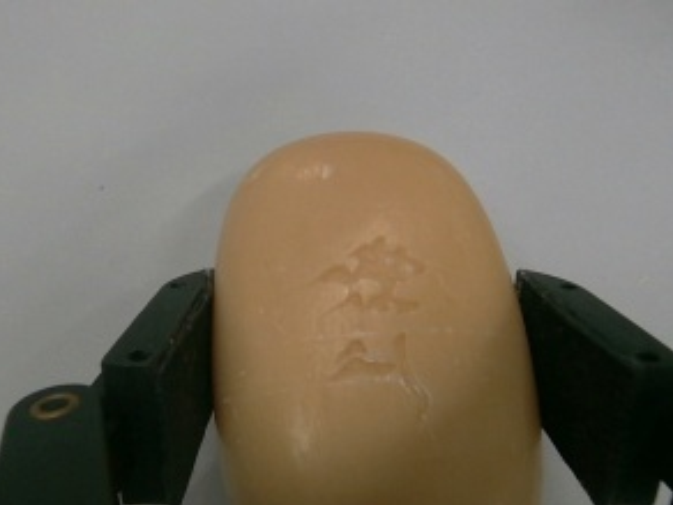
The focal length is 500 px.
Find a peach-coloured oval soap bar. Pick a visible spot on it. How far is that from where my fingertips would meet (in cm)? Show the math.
Where the fingertips would meet: at (356, 310), depth: about 11.4 cm
Peach-coloured oval soap bar: at (376, 402), depth: about 7.3 cm
Ahead = object depth - fingertip depth = 7.3 - 11.4 = -4.1 cm
Right of the fingertips: about 0.0 cm
Down from the fingertips: about 1.1 cm
Distance = sqrt(ahead^2 + right^2 + down^2) = sqrt((-4.1)^2 + 0.0^2 + 1.1^2) = 4.2 cm
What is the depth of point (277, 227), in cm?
8.7
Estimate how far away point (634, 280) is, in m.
0.121
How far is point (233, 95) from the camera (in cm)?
14.0
